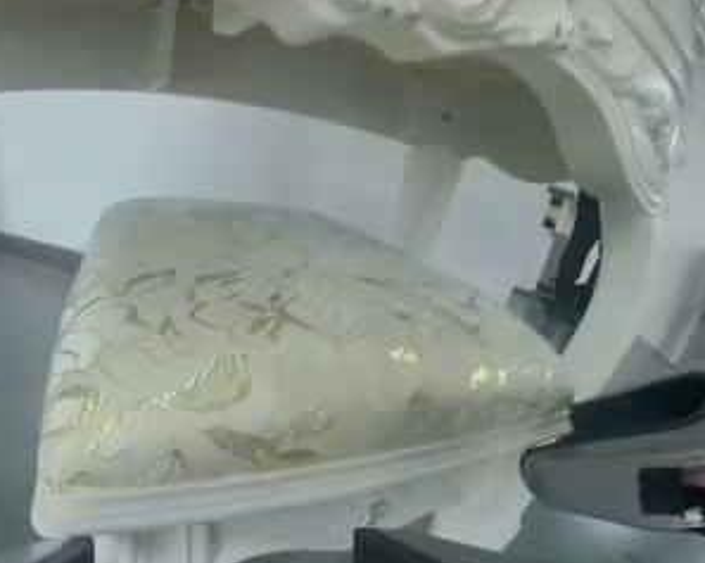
The depth of the spot at pixel x=319, y=96 exceeds that of the spot at pixel x=267, y=48 by 3 in.
The distance between the lens and the spot at pixel x=274, y=62 is 16 in.
The depth of the spot at pixel x=55, y=248 exceeds that of the spot at pixel x=373, y=226 by 6 in.
The distance from the camera to the spot at pixel x=371, y=169 is 33 in.
In this image, the depth of the spot at pixel x=335, y=179 is roughly 34 in.
As the crow flies, the spot at pixel x=371, y=169 to the spot at pixel x=274, y=62 is 18 in.
